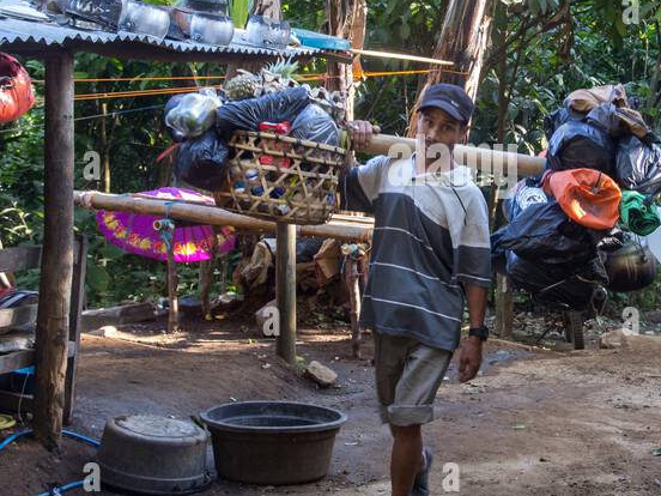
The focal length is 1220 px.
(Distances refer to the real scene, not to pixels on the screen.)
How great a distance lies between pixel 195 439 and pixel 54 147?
5.65 feet

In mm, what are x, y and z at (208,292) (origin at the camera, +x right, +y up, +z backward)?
(-1088, -404, -11216)

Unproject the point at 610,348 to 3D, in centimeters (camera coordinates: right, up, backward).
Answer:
(245, -88, -1054)

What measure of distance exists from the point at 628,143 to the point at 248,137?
2670 mm

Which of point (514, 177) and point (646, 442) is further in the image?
point (646, 442)

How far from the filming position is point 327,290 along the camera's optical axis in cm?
1117

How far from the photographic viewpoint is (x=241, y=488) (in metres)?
6.52

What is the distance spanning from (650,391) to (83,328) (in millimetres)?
4640

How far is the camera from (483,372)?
9.55 metres

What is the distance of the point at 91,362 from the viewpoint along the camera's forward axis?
28.7 feet

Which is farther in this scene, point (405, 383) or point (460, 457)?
point (460, 457)

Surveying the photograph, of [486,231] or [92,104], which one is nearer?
[486,231]

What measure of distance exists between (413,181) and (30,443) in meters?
2.71

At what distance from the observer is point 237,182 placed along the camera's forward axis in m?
6.02

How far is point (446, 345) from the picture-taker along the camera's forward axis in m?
5.33

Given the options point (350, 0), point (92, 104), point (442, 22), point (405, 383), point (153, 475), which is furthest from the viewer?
point (92, 104)

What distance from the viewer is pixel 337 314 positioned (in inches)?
443

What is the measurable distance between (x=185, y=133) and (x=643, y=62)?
12.2 metres

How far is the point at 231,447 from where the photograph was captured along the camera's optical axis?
256 inches

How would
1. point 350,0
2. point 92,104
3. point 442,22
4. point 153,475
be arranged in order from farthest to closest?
point 92,104, point 442,22, point 350,0, point 153,475

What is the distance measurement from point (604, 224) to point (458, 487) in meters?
1.72

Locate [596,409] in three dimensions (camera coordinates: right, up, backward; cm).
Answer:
(187, -113, -846)

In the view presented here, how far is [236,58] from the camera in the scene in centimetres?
810
